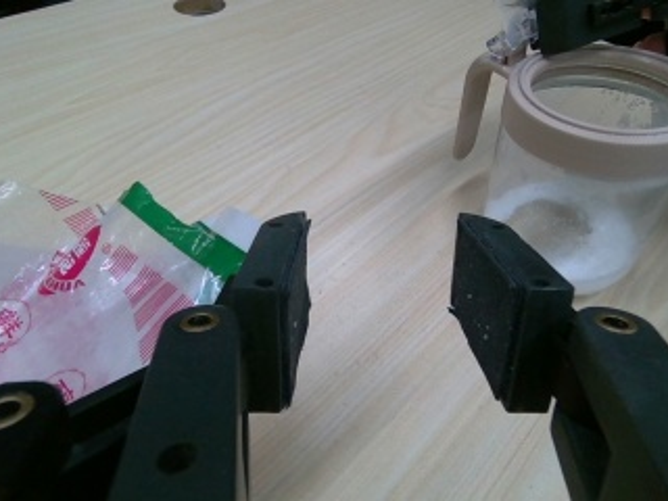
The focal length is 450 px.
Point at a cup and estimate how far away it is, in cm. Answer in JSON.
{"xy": [612, 109], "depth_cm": 20.6}
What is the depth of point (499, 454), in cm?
18.0
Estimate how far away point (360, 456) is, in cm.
17.7
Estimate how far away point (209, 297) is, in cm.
13.7
